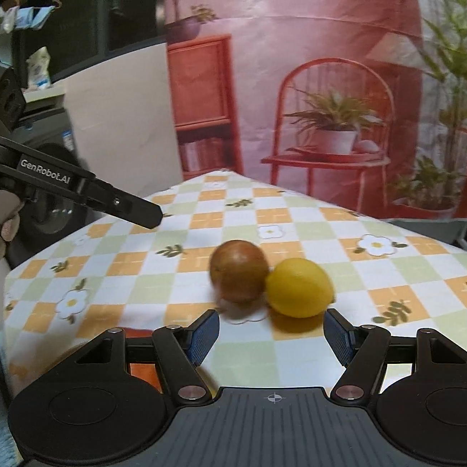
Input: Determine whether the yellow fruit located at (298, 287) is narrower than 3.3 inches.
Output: Yes
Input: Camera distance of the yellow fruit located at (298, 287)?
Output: Maybe 23.0 centimetres.
